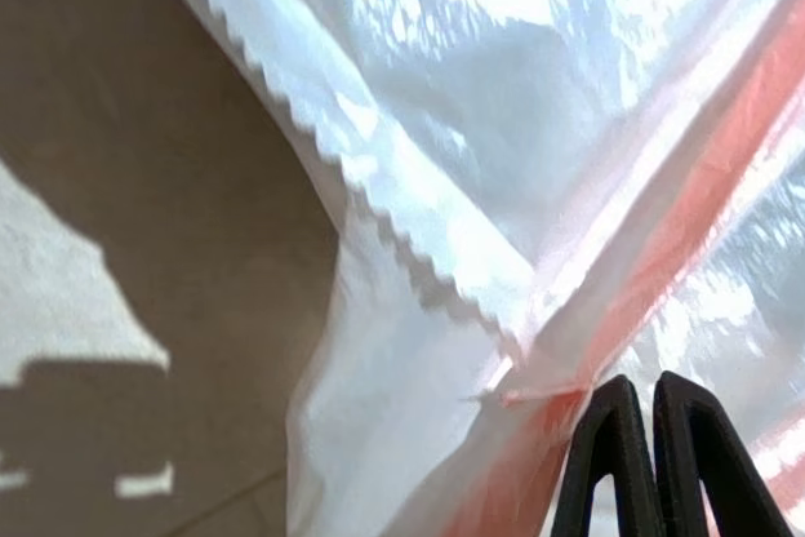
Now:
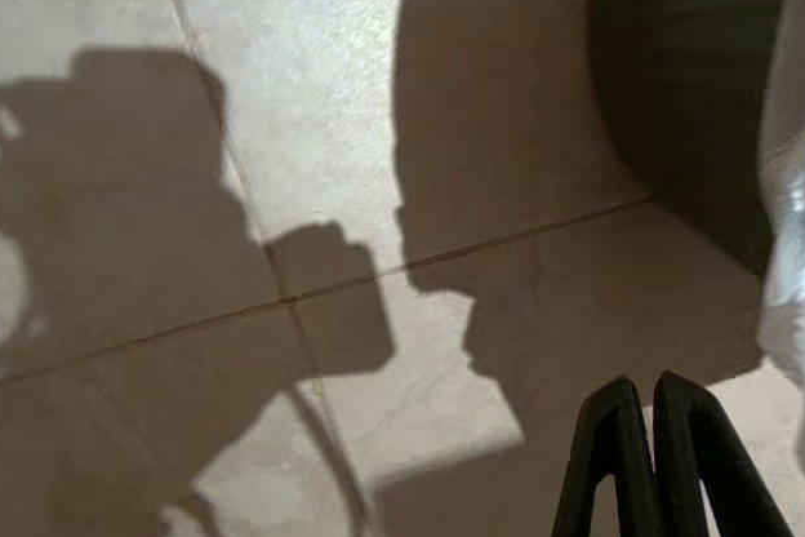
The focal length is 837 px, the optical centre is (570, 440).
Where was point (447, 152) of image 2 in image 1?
[127, 440]
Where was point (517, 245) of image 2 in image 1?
[235, 508]
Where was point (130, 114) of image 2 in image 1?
out of view
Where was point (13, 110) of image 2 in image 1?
out of view
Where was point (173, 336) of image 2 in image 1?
out of view
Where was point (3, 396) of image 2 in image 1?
out of view
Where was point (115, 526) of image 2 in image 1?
out of view
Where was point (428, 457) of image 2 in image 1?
out of view
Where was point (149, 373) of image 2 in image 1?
out of view
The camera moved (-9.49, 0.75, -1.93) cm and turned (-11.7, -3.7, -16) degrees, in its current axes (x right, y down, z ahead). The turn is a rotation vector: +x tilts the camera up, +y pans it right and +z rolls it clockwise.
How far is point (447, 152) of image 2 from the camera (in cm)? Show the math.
Same point in image 1: (127, 440)
Lens distortion: small
Without the rotation = (127, 440) rotated by (11.7, 3.7, 16) degrees = (220, 155)
Disparity in x = 220 - 447 = -227 px
Pixels from centre = 220 - 570 = -350 px
Depth = (focal length × move right - pixels from centre × move ahead) / disparity = (837 × (-9.49) - (-350) × (-1.93)) / (-227) = (-7943.13 - 675.5) / (-227) = -8618.63 / (-227) = 38.0 cm
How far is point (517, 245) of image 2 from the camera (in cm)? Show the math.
Same point in image 1: (235, 508)
Lens distortion: small
Without the rotation = (235, 508) rotated by (11.7, 3.7, 16) degrees = (309, 252)
Disparity in x = 309 - 517 = -208 px
Pixels from centre = 309 - 570 = -261 px
Depth = (focal length × move right - pixels from centre × move ahead) / disparity = (837 × (-9.49) - (-261) × (-1.93)) / (-208) = (-7943.13 - 503.73) / (-208) = -8446.86 / (-208) = 40.6 cm
